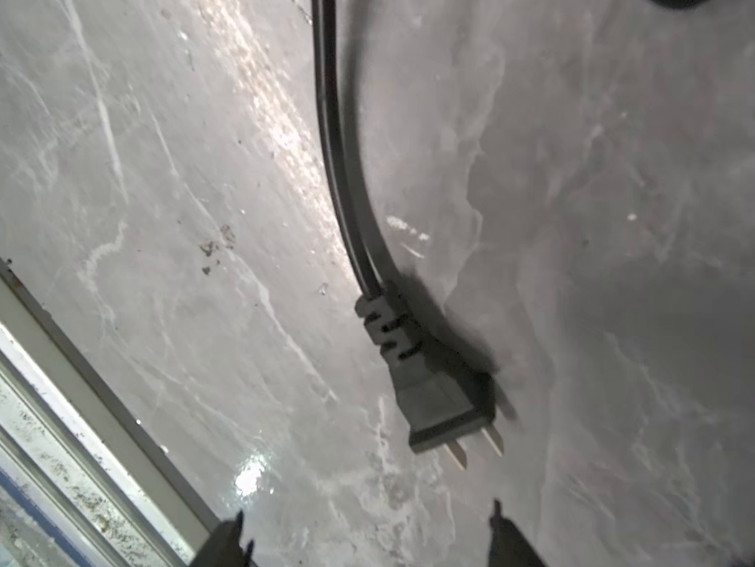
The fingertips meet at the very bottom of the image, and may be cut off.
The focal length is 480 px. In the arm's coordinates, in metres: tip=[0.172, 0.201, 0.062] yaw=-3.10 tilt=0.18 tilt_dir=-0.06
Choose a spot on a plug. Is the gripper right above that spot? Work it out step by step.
Plug: pixel (448, 390)
Spot straight below the gripper: (386, 369)
Offset right in the picture ≈ 0.018 m
Offset up in the picture ≈ 0.004 m
Picture right, in the arm's axes = (cos(yaw), sin(yaw)) = (cos(-3.10), sin(-3.10)) = (-0.999, -0.042)
Picture up, in the arm's axes = (-sin(yaw), cos(yaw)) = (0.042, -0.999)
Move = offset right × picture right + offset up × picture up = 0.018 × (-0.999, -0.042) + 0.004 × (0.042, -0.999) = (-0.018, -0.005) m
Goal = tip + move = (0.172, 0.201) + (-0.018, -0.005) = (0.154, 0.196) m
Distance to move = √((-0.018)² + (-0.005)²) = 0.019 m
Lined up (within 0.02 m)? 0.019 < 0.02, so yes
